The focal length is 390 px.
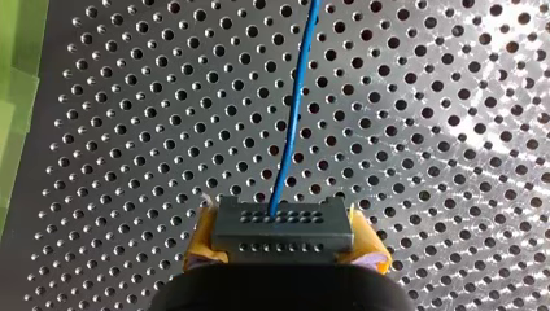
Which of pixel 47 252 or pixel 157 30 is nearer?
pixel 157 30

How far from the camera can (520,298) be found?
1.024 feet

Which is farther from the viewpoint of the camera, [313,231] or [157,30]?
[157,30]

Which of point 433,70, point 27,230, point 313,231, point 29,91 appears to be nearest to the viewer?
point 313,231

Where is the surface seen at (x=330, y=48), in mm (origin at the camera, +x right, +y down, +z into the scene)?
(39, -86, 286)

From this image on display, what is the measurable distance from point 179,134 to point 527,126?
0.260 meters

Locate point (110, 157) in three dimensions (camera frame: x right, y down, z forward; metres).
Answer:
(-0.133, -0.007, 0.315)

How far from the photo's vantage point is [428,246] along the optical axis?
1.027 feet

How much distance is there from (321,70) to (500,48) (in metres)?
0.126

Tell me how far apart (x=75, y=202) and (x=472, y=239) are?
0.320 meters

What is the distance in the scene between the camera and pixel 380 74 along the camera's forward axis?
0.951 ft

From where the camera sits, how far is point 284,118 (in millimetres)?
298

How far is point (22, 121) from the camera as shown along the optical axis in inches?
12.42

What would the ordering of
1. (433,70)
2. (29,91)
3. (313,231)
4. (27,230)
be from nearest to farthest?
(313,231) < (433,70) < (29,91) < (27,230)

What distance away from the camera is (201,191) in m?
0.318

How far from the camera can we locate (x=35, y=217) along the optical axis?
0.331 metres

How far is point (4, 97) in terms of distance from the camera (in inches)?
12.32

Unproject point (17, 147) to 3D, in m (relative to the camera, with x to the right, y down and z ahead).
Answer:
(-0.212, -0.016, 0.320)

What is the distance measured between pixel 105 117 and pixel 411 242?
0.261 meters

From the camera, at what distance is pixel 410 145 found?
29.5cm

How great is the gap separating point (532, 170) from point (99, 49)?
1.109 feet

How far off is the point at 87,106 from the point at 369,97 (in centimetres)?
21.9
